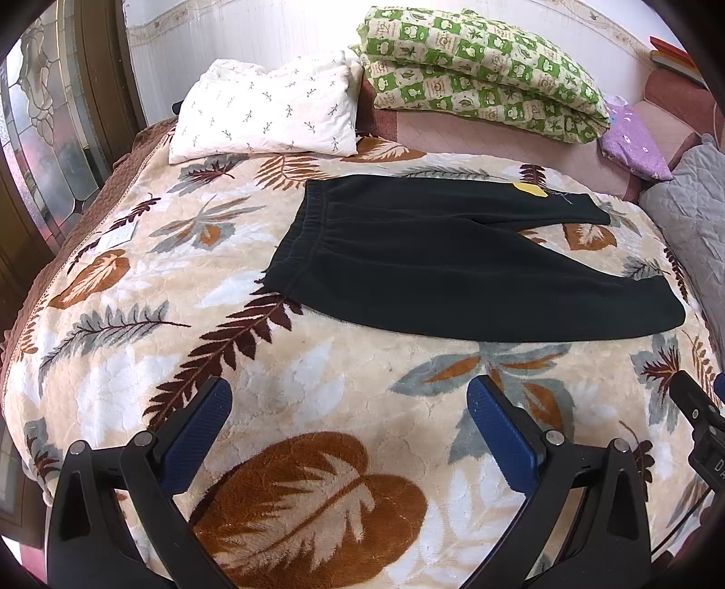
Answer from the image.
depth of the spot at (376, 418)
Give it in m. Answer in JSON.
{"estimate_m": 0.172}
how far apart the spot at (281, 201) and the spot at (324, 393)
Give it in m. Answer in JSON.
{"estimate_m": 0.271}
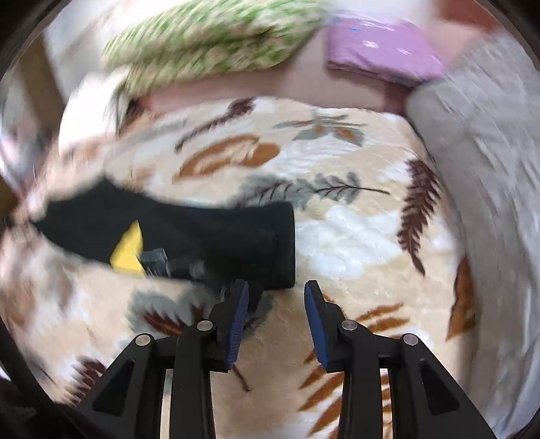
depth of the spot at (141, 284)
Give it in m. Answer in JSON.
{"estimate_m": 0.188}
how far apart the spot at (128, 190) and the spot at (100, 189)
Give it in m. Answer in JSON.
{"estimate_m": 0.070}
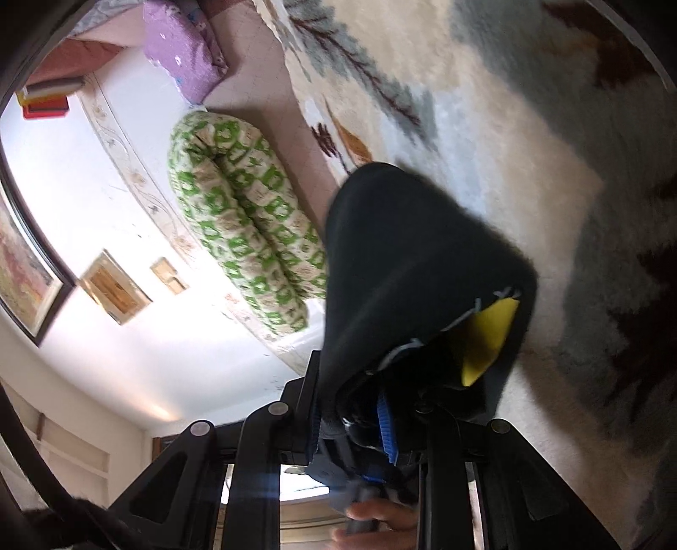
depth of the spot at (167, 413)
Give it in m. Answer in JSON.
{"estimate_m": 1.572}
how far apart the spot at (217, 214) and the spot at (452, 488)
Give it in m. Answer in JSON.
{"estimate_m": 0.418}
